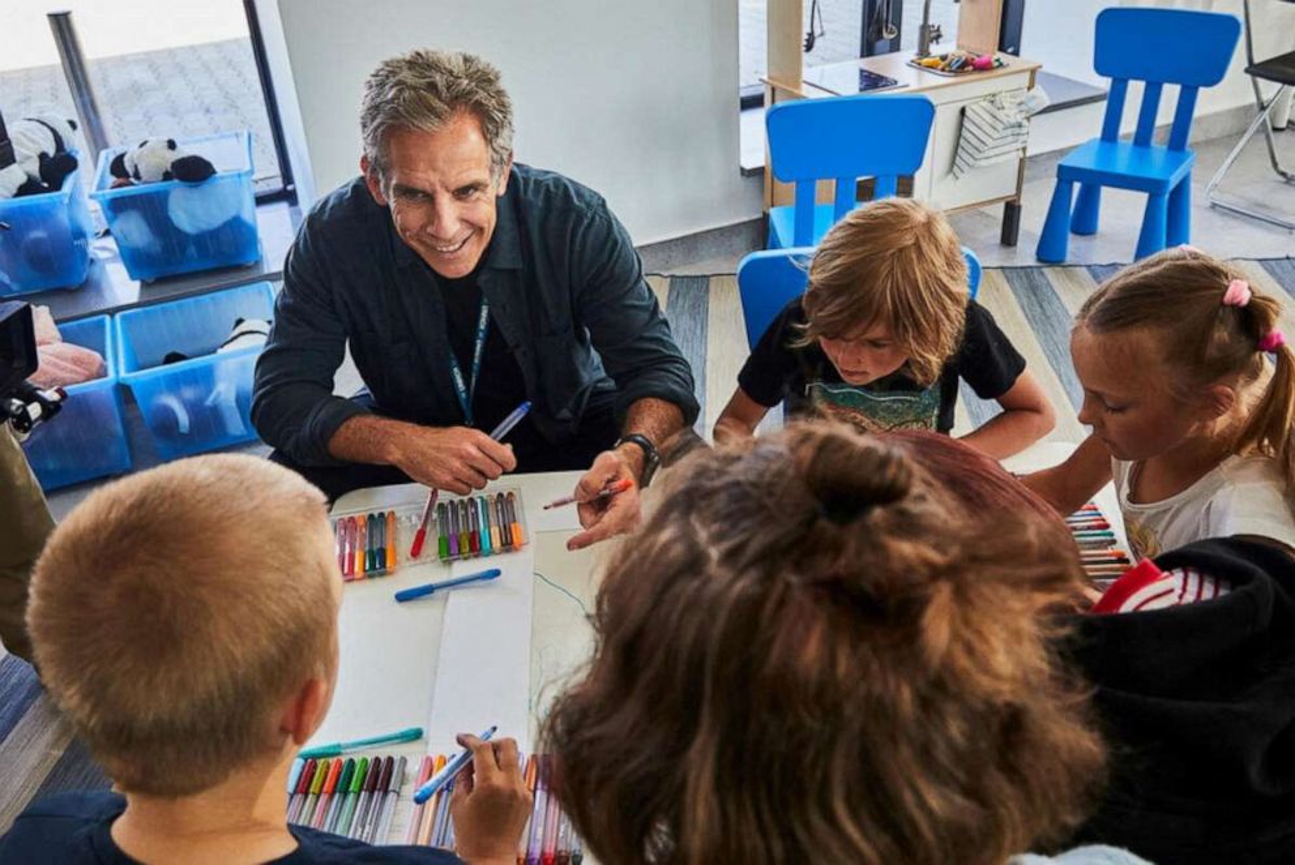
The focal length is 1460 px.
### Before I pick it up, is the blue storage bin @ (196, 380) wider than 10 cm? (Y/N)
Y

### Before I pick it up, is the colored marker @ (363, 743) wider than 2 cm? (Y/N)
N

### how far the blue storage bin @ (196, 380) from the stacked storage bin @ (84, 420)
It's about 20.7 cm.

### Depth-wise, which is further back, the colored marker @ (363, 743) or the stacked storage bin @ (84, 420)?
The stacked storage bin is the more distant one.

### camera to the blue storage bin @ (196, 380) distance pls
It's about 264.1 cm away.

